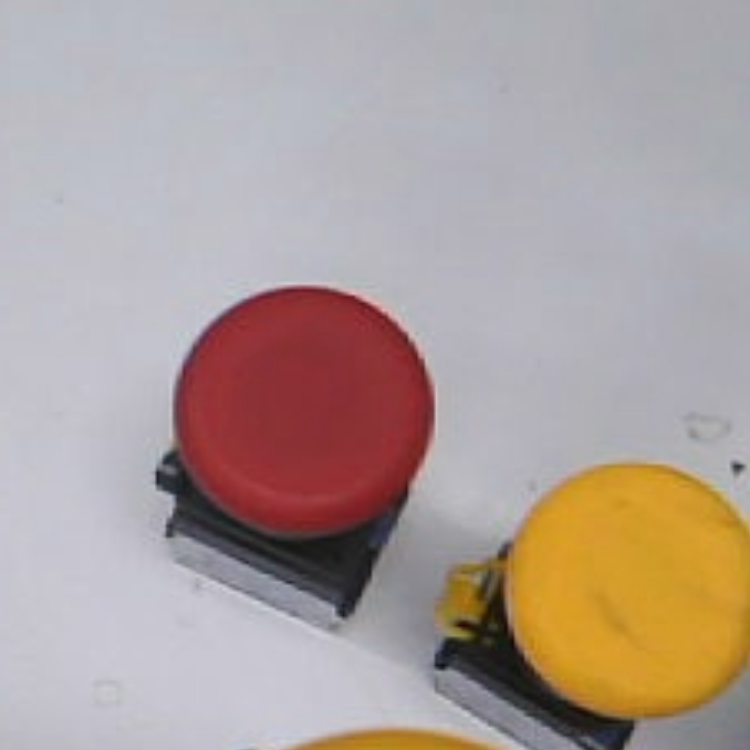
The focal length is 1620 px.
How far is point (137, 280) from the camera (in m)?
0.320
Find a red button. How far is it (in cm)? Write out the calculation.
Position in the image: (303, 389)
Edge pixels: (190, 354), (415, 467)
Size in the image = sqrt((415 - 190)^2 + (467 - 354)^2) = 252 px
Physical size ≈ 3.7 cm
Distance from the camera = focal length * physical size / size in the image = 1620 * 3.7 / 252 = 23.8 cm
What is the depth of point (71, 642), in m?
0.301
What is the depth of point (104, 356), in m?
0.316
